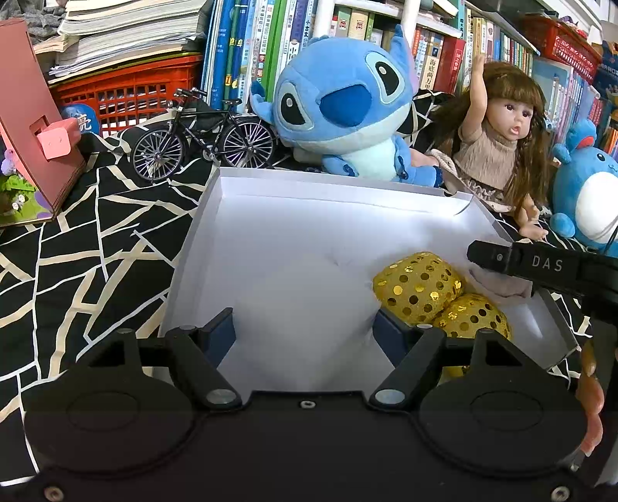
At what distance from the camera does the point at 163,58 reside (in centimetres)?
24.8

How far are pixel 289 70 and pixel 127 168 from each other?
233mm

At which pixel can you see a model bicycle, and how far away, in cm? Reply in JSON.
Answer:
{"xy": [201, 135], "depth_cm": 31.3}

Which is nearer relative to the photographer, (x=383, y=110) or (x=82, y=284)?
(x=82, y=284)

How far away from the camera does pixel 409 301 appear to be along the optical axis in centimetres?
18.3

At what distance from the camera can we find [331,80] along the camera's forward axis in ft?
0.743

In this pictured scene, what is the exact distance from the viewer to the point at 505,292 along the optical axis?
0.176 meters

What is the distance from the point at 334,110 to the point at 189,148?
0.602 ft

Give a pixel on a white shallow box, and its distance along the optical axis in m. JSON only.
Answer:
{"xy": [293, 201], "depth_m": 0.290}

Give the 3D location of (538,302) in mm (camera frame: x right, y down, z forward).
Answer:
(220, 55, 205)

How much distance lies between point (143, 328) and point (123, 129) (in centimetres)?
28.6

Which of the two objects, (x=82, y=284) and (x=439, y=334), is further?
(x=82, y=284)

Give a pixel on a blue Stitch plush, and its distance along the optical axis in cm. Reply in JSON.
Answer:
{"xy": [343, 104], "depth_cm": 23.6}

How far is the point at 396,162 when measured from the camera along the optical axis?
0.978 feet

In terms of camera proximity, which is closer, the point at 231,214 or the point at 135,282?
the point at 135,282

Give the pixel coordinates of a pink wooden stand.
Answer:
[34,128]

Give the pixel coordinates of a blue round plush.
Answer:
(591, 197)

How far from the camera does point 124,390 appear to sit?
0.052 m

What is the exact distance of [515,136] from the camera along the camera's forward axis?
0.291 meters

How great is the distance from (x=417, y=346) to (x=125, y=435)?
0.084 meters

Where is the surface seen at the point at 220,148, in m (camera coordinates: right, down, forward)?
(-0.103, -0.115, 0.321)

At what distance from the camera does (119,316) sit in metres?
0.162

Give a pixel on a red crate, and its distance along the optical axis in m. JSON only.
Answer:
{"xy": [128, 92], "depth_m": 0.275}
